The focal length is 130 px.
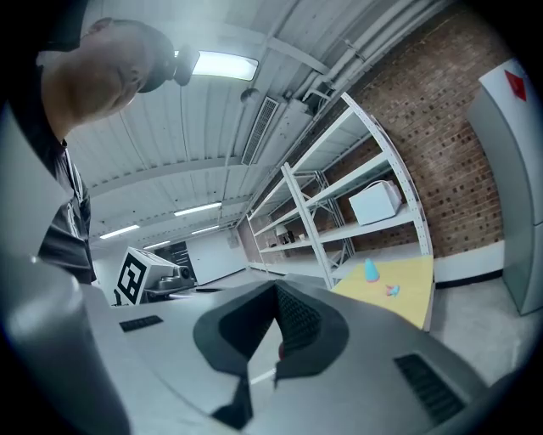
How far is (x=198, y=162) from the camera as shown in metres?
2.016

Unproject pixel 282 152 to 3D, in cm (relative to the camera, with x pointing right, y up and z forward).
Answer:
(14.9, 125.0, 221.1)

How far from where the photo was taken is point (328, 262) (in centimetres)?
136.4

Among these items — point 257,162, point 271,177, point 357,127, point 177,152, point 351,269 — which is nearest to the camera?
point 357,127

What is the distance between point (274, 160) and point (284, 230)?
139.7cm

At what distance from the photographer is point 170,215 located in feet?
11.298

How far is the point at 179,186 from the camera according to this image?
98.93 inches

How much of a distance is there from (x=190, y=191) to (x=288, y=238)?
2685 millimetres

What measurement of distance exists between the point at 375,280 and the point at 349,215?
1.186m

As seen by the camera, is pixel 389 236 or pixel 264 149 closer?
pixel 389 236

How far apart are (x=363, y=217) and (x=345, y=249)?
3.244 ft

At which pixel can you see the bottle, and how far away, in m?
(370, 271), 0.655 m

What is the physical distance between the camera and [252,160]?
7.115 feet

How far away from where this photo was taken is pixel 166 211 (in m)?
3.278

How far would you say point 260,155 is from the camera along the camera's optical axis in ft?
7.143

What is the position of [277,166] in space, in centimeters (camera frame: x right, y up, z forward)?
(6.3, 113.9, 263.6)

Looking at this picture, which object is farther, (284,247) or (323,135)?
(284,247)

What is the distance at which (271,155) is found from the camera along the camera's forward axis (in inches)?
86.67
